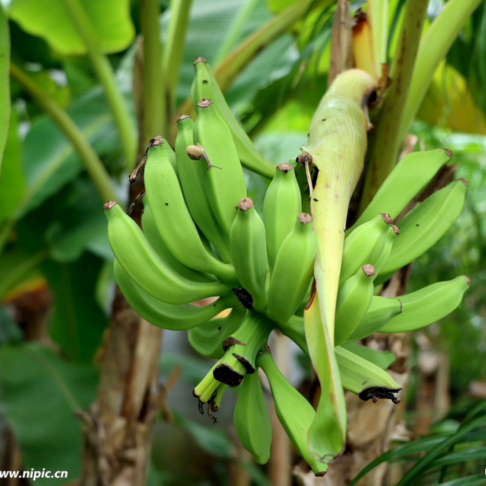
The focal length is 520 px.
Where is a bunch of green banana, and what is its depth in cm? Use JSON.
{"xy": [274, 265], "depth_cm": 46.2}
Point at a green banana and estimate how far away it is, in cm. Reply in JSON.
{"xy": [197, 190], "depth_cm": 53.1}
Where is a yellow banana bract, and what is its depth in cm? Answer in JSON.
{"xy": [330, 230], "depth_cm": 43.4}
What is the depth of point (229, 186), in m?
0.50
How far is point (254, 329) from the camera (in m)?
0.49
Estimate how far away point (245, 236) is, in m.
0.45
